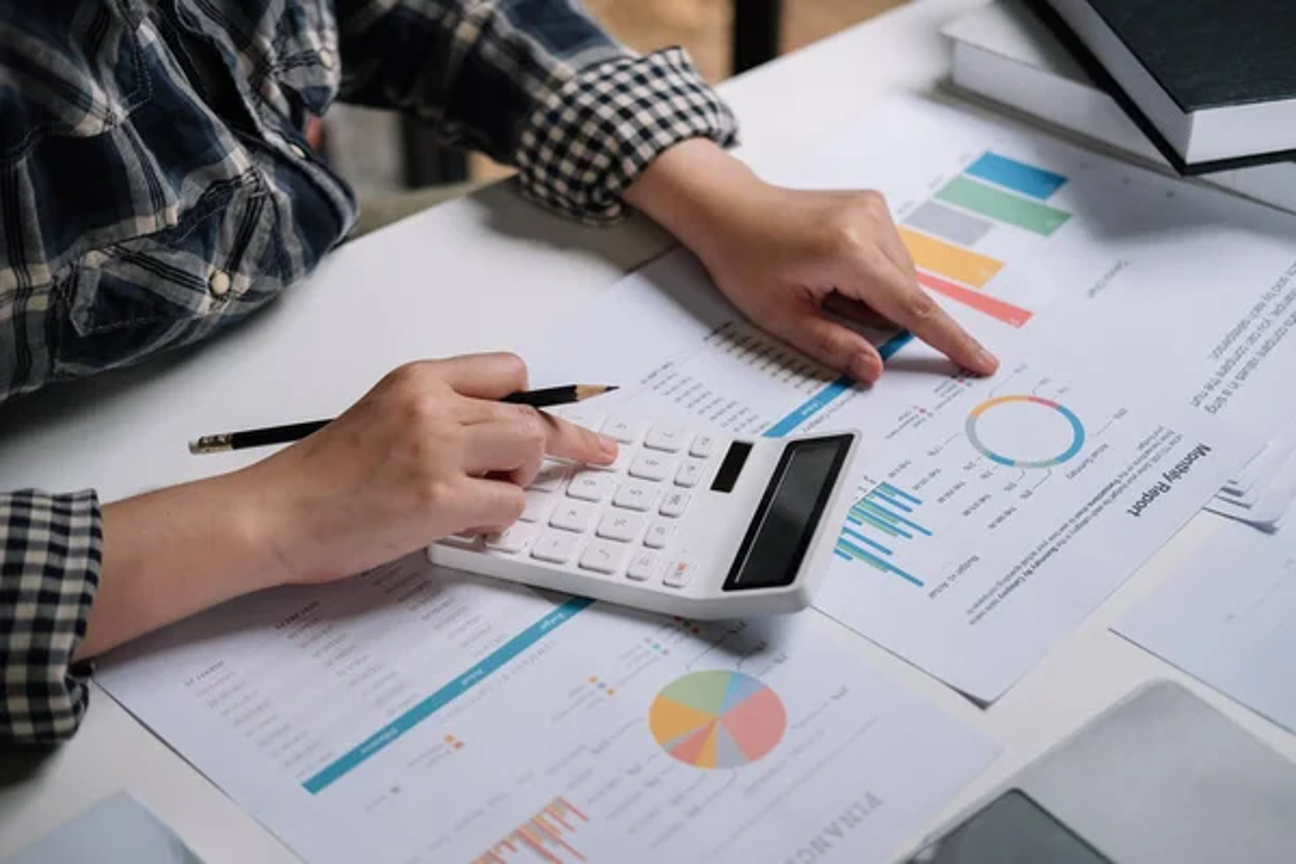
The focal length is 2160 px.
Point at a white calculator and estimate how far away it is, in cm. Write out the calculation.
Position in the image: (675, 523)
Endpoints: (428, 549), (847, 506)
Size in the image = √((847 - 428)² + (549 - 506)²) = 421 px
Real size ≈ 14.5 cm
Distance = focal length · real size / size in the image = 2160 · 14.5 / 421 = 74.4 cm
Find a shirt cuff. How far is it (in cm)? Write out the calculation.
Position in the image: (616, 130)
Endpoints: (521, 186), (703, 81)
Size in the image = √((703 - 521)² + (186 - 81)²) = 210 px
Real size ≈ 9.1 cm
Distance = focal length · real size / size in the image = 2160 · 9.1 / 210 = 93.6 cm
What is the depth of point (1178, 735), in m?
0.676
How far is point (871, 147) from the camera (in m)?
0.960
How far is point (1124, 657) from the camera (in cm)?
70.2
